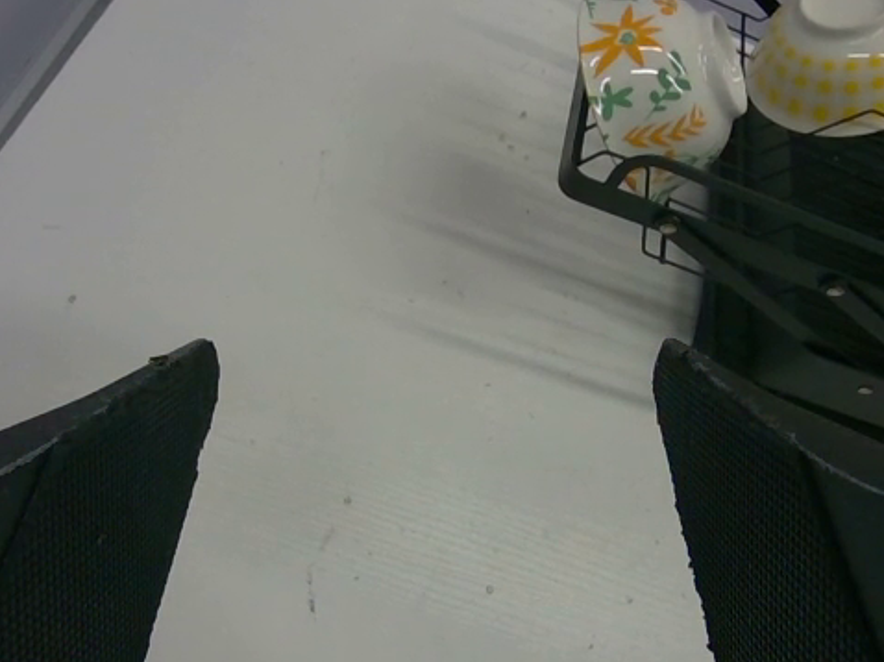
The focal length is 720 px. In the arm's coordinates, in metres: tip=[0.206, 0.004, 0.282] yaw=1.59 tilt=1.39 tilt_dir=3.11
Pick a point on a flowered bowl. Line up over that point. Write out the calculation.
Flowered bowl: at (663, 71)
Going straight down, the gripper lands at: (298, 580)
Error right in the image ≈ 0.124 m
Error up in the image ≈ 0.195 m
Image right, in the arm's axes = (cos(yaw), sin(yaw)) = (cos(1.59), sin(1.59)) = (-0.019, 1.000)
Image up, in the arm's axes = (-sin(yaw), cos(yaw)) = (-1.000, -0.019)
Move = error right × image right + error up × image up = 0.124 × (-0.019, 1.000) + 0.195 × (-1.000, -0.019) = (-0.197, 0.120) m
New position = tip + move = (0.206, 0.004) + (-0.197, 0.120) = (0.009, 0.124) m
Length of the move = √((-0.197)² + 0.120²) = 0.231 m
Lined up to begin with (within 0.02 m)? 0.231 ≥ 0.02, so no
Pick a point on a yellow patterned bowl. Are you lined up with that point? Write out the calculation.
Yellow patterned bowl: at (851, 58)
Going straight down, the gripper lands at: (298, 580)
Error right in the image ≈ 0.267 m
Error up in the image ≈ 0.264 m
Image right, in the arm's axes = (cos(yaw), sin(yaw)) = (cos(1.59), sin(1.59)) = (-0.019, 1.000)
Image up, in the arm's axes = (-sin(yaw), cos(yaw)) = (-1.000, -0.019)
Move = error right × image right + error up × image up = 0.267 × (-0.019, 1.000) + 0.264 × (-1.000, -0.019) = (-0.269, 0.262) m
New position = tip + move = (0.206, 0.004) + (-0.269, 0.262) = (-0.063, 0.266) m
Length of the move = √((-0.269)² + 0.262²) = 0.376 m
Lined up (within 0.02 m)? 0.376 ≥ 0.02, so no
